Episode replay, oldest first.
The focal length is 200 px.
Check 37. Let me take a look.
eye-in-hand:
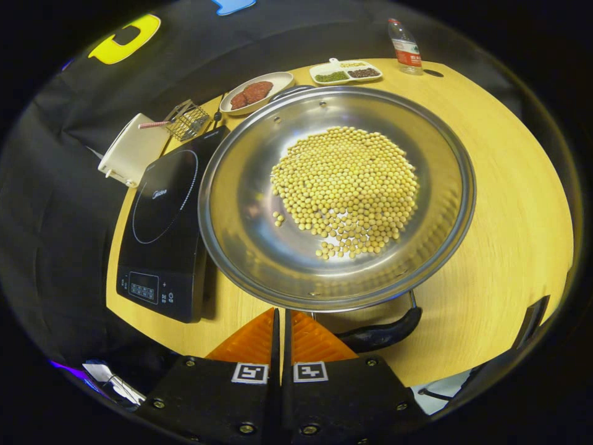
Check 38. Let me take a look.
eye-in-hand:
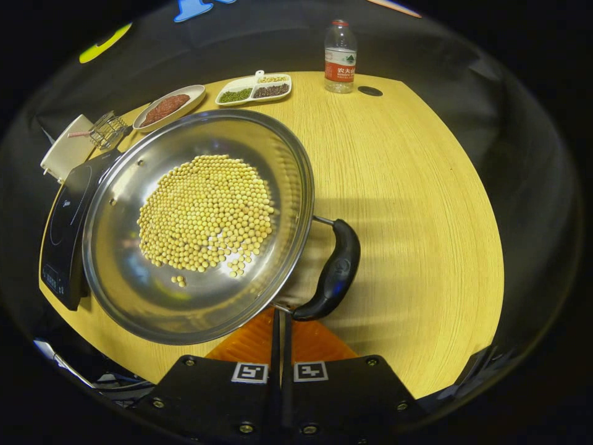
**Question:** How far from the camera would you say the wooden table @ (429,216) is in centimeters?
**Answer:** Approx. 20.0 centimetres

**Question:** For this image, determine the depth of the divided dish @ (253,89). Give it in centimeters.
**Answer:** Approx. 32.1 centimetres

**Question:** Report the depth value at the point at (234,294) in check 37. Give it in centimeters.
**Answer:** Approx. 23.3 centimetres

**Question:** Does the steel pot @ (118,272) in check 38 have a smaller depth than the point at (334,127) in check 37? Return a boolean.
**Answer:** True

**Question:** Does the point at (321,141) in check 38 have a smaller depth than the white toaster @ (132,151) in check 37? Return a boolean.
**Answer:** True

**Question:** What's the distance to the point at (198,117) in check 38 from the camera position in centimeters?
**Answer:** Approx. 20.0 centimetres

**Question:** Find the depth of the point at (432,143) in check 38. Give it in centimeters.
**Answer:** Approx. 25.3 centimetres

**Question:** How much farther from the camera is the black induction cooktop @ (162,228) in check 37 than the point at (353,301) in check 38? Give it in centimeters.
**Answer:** 8.2 centimetres

